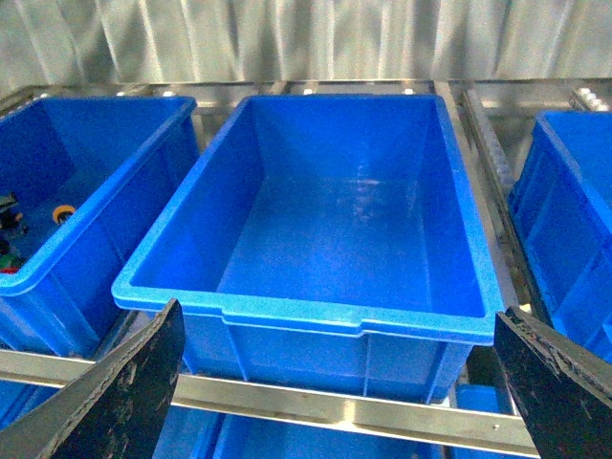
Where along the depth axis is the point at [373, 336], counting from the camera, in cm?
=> The z-distance from the camera to the point at [373, 336] is 34.0 cm.
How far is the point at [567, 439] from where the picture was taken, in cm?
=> The point at [567, 439] sits 7.6 cm from the camera.
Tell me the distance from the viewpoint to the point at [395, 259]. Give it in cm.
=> In this image, the depth of the point at [395, 259] is roughly 59.8 cm.
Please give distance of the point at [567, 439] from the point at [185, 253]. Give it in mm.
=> Measured point to point, the point at [567, 439] and the point at [185, 253] are 446 mm apart.
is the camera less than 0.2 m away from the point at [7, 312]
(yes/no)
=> no
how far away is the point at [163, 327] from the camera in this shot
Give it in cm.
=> The point at [163, 327] has a depth from the camera of 8.7 cm.
